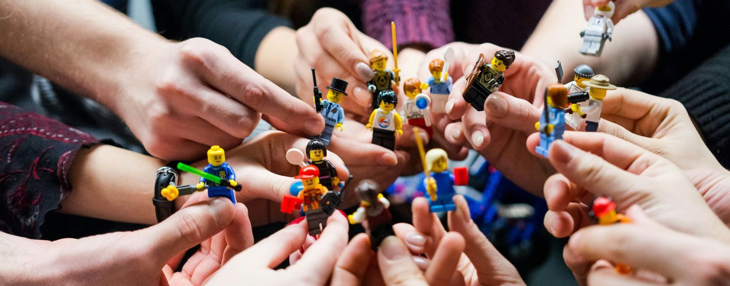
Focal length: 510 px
Input: The lego minifigure @ (609, 218): how wide?
Output: 14 millimetres
Input: In this picture, how far from the camera is the lego minifigure @ (609, 218)?
A) 115 millimetres
B) 76 millimetres
C) 174 millimetres
D) 263 millimetres
Output: D
Input: Whats the length of the lego minifigure @ (609, 218)
A) 81 millimetres
B) 42 millimetres
Output: B
